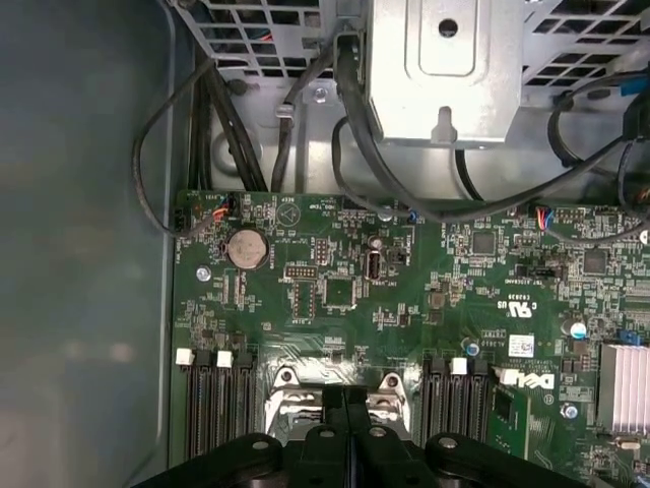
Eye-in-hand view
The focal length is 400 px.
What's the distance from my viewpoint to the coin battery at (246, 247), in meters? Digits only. 0.207
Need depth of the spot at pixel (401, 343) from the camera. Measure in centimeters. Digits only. 21.1
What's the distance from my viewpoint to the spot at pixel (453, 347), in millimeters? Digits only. 210
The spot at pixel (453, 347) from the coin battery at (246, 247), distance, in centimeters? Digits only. 11.9
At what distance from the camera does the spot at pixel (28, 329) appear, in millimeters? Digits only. 115
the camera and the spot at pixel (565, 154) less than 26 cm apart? yep
